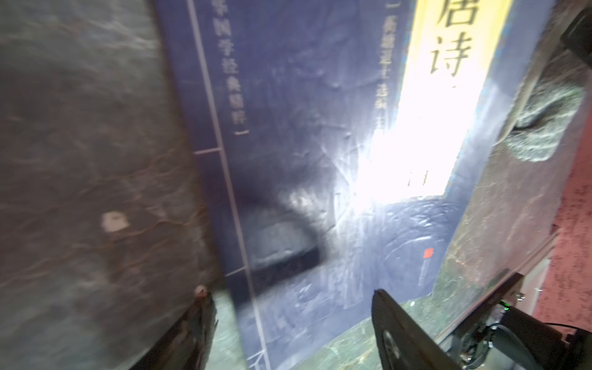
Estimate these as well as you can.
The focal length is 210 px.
Which is closest to the camera between point (206, 132) and point (453, 230)?
point (206, 132)
Which is closest to the camera between point (170, 287) and point (59, 205)?
point (59, 205)
Report the depth value at point (178, 252). In inches, please. Leave out the unit.
3.4
I'd like the distance from the camera to point (242, 180). In inches, please. Leave out the unit.
3.2
Compute the depth of point (226, 127) in camera coordinates. In inches, please. Leave out the unit.
2.9
